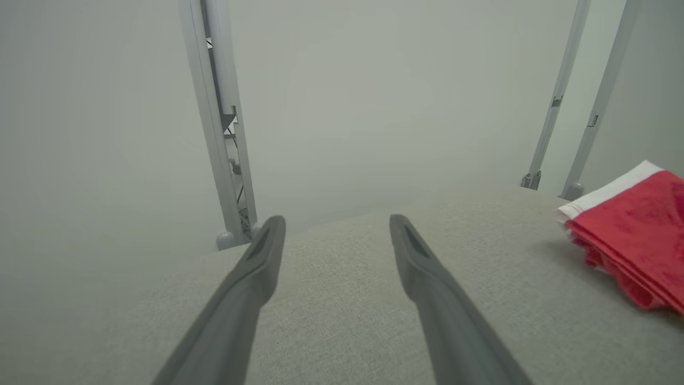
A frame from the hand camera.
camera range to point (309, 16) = 49.0 centimetres
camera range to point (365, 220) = 39.1 centimetres
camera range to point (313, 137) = 59.3 centimetres
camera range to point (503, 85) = 74.6 centimetres
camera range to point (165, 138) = 46.8 centimetres
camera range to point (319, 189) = 65.6 centimetres
